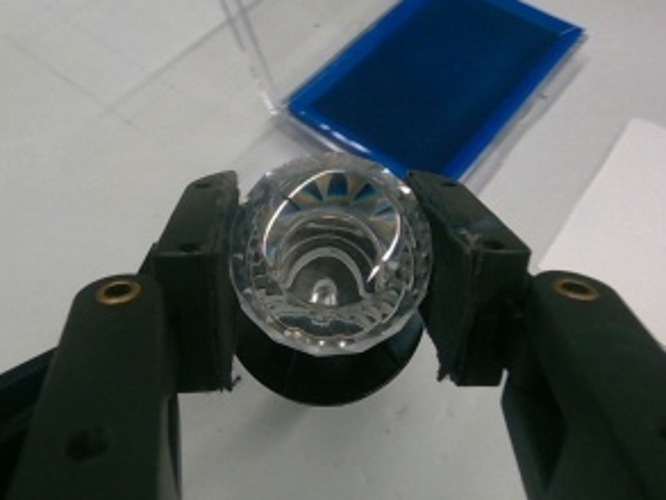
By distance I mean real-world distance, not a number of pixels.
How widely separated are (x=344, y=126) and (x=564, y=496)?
0.178 metres

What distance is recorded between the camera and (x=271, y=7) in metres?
0.277

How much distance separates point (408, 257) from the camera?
0.095 meters

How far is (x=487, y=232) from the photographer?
8.7cm

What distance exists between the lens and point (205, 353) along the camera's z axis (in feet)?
0.272

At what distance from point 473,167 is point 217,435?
15.1 centimetres

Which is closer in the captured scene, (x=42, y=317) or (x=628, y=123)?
(x=42, y=317)

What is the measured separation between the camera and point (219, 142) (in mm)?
232

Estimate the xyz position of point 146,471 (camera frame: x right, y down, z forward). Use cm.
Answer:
(-1.9, 2.2, 4.8)

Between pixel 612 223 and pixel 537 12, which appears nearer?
pixel 612 223

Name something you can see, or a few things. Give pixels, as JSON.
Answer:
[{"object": "clear-topped stamp", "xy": [330, 251]}]

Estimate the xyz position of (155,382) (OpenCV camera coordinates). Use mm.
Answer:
(-22, 16, 59)

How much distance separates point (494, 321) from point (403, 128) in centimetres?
15.1

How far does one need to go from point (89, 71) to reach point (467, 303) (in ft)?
0.806

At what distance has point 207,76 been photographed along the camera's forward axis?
0.822ft

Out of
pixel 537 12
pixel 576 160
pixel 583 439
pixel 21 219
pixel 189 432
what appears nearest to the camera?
pixel 583 439

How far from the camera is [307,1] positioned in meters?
0.281

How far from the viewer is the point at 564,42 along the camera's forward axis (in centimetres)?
25.0
